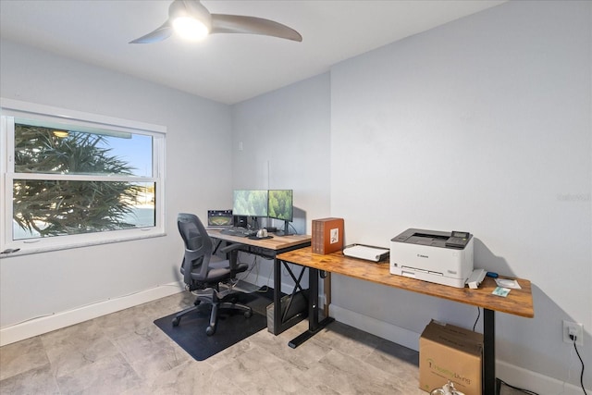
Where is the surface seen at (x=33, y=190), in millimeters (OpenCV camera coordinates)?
(-2352, -66, 2346)

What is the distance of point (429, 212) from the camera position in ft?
6.54

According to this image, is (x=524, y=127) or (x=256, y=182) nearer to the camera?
(x=524, y=127)

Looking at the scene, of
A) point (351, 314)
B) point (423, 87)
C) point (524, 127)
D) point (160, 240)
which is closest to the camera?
point (524, 127)

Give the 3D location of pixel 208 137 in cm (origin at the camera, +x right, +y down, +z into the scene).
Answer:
(-118, -81, 352)

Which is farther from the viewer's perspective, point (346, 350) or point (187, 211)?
point (187, 211)

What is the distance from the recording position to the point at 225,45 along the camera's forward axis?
7.11ft

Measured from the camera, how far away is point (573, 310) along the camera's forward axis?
1.52 metres

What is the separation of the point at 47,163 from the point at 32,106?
0.49 metres

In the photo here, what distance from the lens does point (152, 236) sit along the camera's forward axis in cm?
299

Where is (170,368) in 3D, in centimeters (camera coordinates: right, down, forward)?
(-88, 120, 184)

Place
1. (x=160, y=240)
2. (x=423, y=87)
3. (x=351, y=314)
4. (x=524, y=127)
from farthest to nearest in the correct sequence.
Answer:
(x=160, y=240), (x=351, y=314), (x=423, y=87), (x=524, y=127)

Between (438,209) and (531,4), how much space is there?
137 cm

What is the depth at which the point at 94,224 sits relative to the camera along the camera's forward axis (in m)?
2.71

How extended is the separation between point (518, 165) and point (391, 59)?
1.22 meters

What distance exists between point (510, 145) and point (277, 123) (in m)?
2.27

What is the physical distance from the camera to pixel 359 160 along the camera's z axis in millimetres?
2342

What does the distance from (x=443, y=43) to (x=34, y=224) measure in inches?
147

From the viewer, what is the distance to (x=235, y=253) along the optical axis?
8.23ft

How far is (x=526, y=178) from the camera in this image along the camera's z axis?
1.63 m

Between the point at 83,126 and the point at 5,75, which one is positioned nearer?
the point at 5,75

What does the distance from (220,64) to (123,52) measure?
32.0 inches

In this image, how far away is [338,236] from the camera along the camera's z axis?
2.35 m
